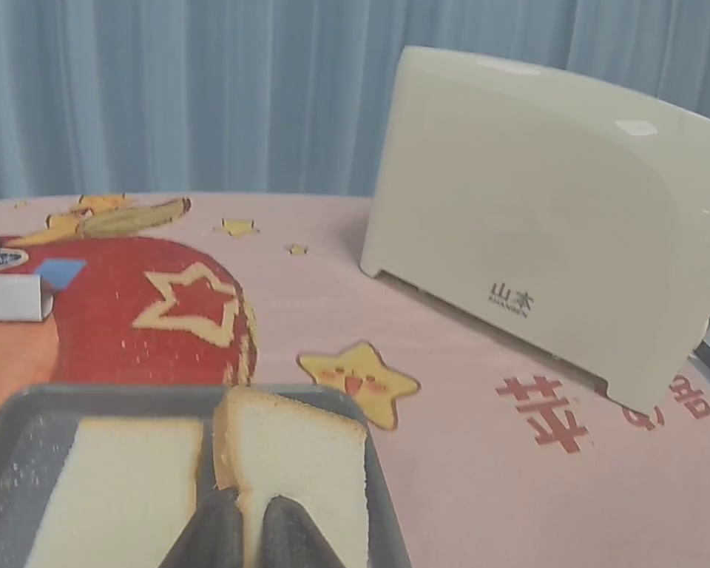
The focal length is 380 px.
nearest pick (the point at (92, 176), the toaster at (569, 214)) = the toaster at (569, 214)
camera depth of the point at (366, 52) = 0.803 metres
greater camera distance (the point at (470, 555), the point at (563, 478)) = the point at (563, 478)
